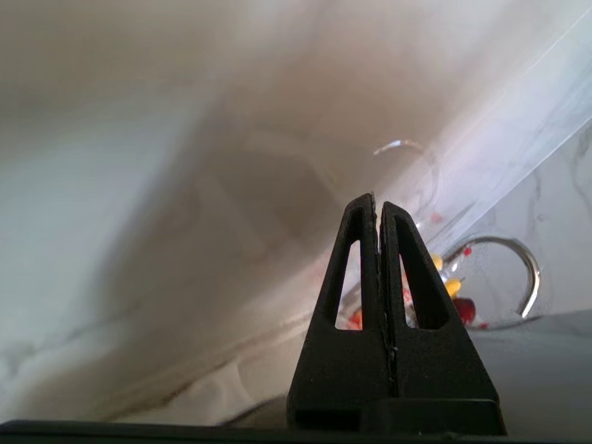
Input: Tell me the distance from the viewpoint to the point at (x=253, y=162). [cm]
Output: Approximately 23.4 cm.
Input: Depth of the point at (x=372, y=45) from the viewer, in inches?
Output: Roughly 8.3 in from the viewpoint.
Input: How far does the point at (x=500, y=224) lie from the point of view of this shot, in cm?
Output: Approximately 97.0 cm.
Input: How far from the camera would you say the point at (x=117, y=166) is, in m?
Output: Maybe 0.183 m.
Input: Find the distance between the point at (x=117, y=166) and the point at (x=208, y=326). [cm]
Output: Roughly 25.0 cm.
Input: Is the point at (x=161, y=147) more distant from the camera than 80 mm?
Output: Yes
